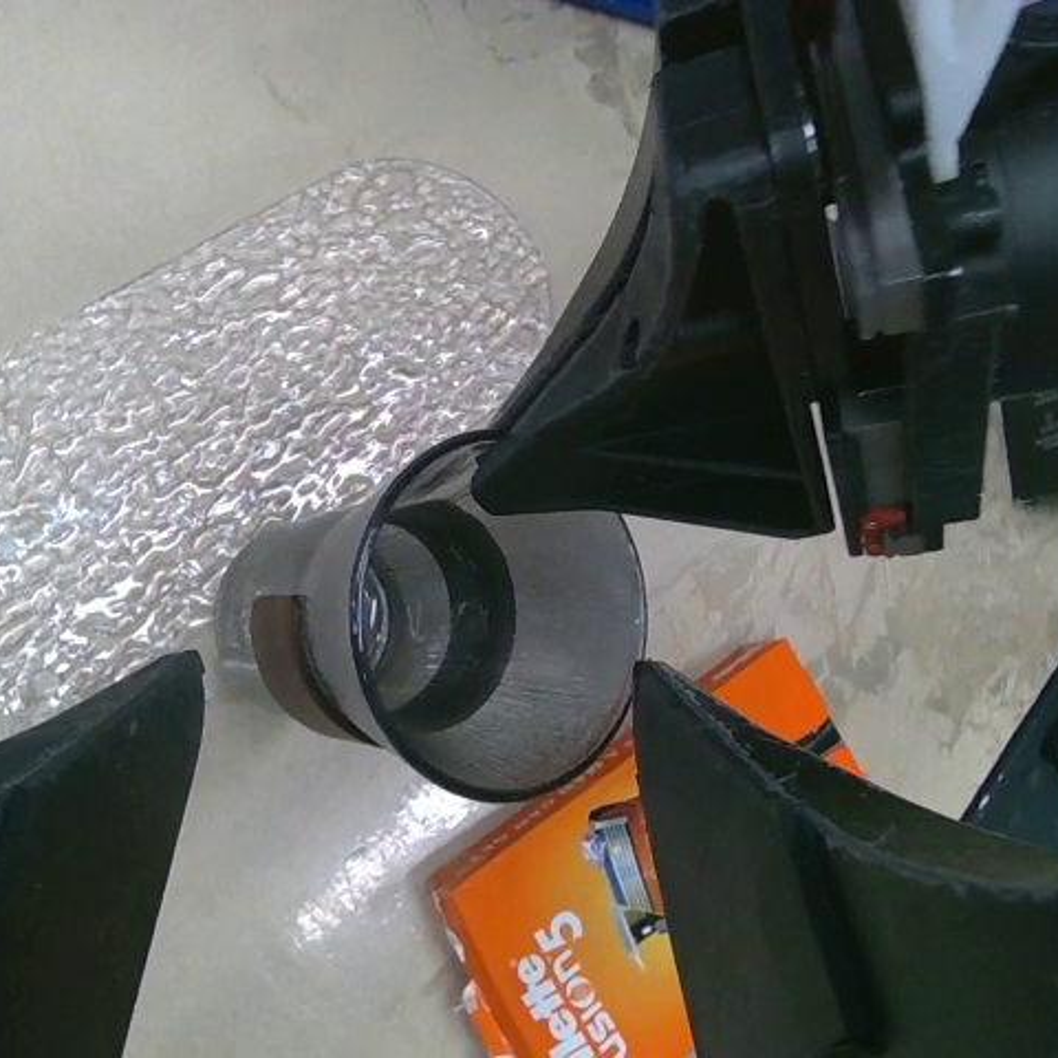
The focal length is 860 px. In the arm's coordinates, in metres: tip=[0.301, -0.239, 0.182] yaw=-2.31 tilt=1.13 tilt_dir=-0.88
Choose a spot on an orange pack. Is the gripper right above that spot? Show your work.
Orange pack: at (552, 904)
Where the gripper would land: (372, 693)
Offset right in the picture ≈ 0.093 m
Offset up in the picture ≈ -0.060 m
Picture right, in the arm's axes = (cos(yaw), sin(yaw)) = (cos(-2.31), sin(-2.31)) = (-0.674, -0.739)
Picture up, in the arm's axes = (-sin(yaw), cos(yaw)) = (0.739, -0.674)
Move = offset right × picture right + offset up × picture up = 0.093 × (-0.674, -0.739) + (-0.060) × (0.739, -0.674) = (-0.107, -0.028) m
Target = tip + move = (0.301, -0.239) + (-0.107, -0.028) = (0.194, -0.267) m
Length of the move = √((-0.107)² + (-0.028)²) = 0.111 m
Lined up (within 0.02 m)? 0.111 ≥ 0.02, so no
